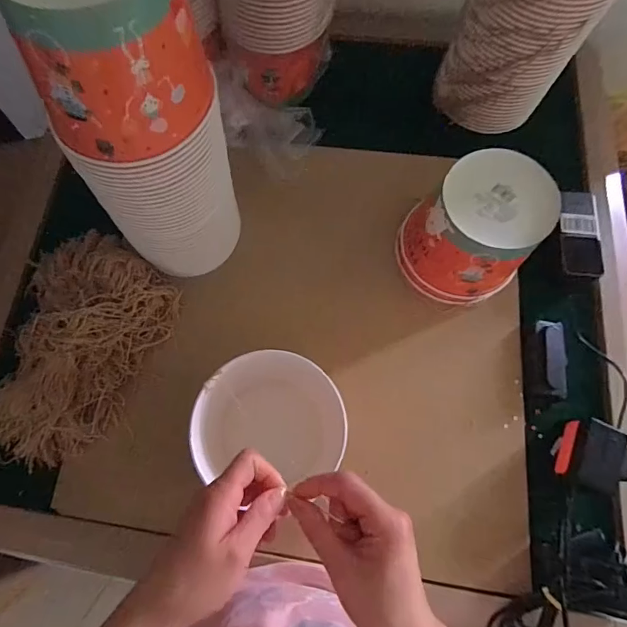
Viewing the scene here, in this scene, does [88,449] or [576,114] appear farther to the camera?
[576,114]

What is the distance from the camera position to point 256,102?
68.1 cm

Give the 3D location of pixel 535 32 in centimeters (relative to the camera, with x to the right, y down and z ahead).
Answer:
(27.4, -35.4, 57.0)

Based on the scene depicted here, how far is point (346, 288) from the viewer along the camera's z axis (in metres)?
0.692

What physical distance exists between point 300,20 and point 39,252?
50.0 cm

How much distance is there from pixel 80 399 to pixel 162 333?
135 mm

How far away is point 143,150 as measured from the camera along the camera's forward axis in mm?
370

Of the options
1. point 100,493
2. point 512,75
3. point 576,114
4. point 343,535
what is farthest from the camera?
point 576,114

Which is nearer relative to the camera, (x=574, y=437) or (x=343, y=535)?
(x=343, y=535)

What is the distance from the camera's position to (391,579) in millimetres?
296

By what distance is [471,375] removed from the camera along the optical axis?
2.078ft

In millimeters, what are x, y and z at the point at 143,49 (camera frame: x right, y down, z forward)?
(-123, -191, 296)

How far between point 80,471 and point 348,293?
452mm

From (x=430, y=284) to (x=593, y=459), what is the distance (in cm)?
27.2

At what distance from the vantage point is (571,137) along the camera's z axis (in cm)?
75.9

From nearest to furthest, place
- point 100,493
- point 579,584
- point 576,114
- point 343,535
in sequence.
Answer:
point 343,535
point 579,584
point 100,493
point 576,114

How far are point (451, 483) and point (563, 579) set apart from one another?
138 millimetres

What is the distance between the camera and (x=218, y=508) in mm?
294

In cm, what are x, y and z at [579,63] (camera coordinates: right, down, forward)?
(41.3, -39.6, 72.8)

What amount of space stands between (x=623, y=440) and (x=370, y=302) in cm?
33.8

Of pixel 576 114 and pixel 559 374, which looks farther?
pixel 576 114

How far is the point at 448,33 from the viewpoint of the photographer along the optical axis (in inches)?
28.69

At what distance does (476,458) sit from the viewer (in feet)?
1.974
